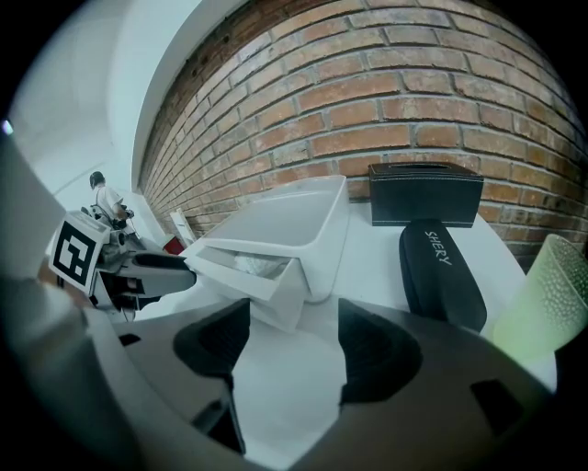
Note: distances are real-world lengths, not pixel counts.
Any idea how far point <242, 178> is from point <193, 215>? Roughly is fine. Best guess: 25 inches.
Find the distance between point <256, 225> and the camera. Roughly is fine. 7 inches from the camera.
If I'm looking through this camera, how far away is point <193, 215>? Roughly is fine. It's 33 inches away.
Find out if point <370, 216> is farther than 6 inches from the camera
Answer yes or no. Yes
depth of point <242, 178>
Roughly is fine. Maybe 18 inches.
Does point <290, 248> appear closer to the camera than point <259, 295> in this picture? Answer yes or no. No
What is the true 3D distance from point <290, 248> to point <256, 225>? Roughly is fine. Close to 3 inches.
